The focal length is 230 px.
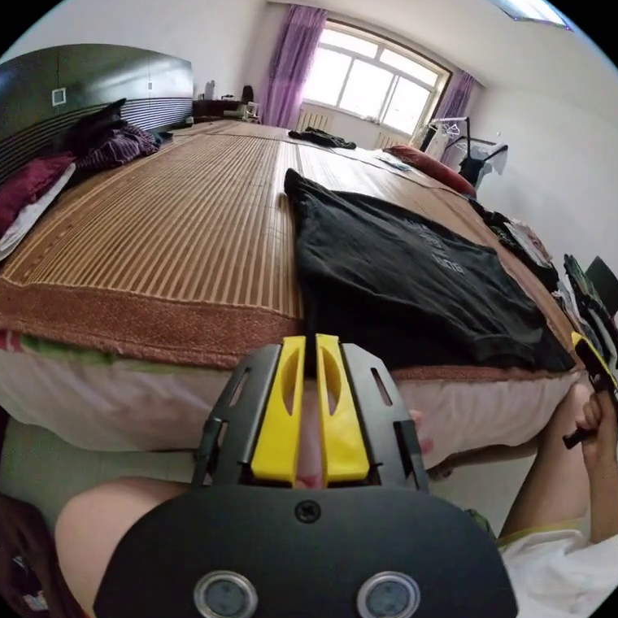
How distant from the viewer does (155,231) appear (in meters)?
0.511

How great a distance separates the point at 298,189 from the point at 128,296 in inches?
27.53

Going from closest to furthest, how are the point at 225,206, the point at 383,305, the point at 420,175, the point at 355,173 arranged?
the point at 383,305 → the point at 225,206 → the point at 355,173 → the point at 420,175

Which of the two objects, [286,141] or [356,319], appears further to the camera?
[286,141]

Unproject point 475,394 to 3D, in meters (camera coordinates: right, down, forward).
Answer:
(0.410, 0.195, 0.448)

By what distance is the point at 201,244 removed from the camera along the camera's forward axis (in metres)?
0.518

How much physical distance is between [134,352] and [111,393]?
97mm

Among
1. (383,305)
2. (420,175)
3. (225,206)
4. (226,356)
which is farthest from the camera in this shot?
(420,175)

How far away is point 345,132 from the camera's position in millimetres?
6073

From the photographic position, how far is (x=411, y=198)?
4.724ft

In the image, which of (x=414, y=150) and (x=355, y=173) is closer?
(x=355, y=173)

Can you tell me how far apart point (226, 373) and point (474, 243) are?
4.881ft

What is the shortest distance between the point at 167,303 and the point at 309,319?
0.266m

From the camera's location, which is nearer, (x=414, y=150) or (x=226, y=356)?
(x=226, y=356)

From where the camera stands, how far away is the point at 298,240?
59.1 cm

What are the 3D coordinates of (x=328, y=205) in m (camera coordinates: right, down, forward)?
(0.072, -0.379, 0.801)

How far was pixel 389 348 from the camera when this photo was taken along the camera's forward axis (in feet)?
1.392

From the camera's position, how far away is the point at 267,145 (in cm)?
154.2

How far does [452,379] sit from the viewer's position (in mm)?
433

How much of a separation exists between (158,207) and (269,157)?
96.1cm

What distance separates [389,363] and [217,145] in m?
1.751

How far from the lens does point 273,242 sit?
1.952ft

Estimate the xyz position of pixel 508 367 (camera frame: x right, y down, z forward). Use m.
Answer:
(0.594, 0.152, 0.511)
